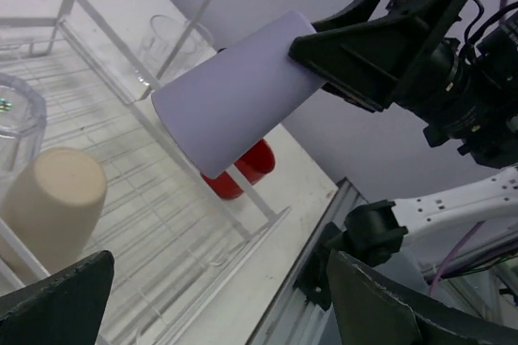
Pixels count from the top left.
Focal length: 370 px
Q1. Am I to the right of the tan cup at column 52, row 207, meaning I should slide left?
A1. Yep.

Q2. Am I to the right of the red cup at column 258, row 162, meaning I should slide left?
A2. Nope.

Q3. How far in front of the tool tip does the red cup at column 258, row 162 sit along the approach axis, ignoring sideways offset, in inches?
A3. Approx. 14.2 in.

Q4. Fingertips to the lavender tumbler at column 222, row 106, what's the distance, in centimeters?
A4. Approx. 15.2 cm.

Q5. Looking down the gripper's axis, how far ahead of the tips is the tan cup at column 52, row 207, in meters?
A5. Approx. 0.092 m.

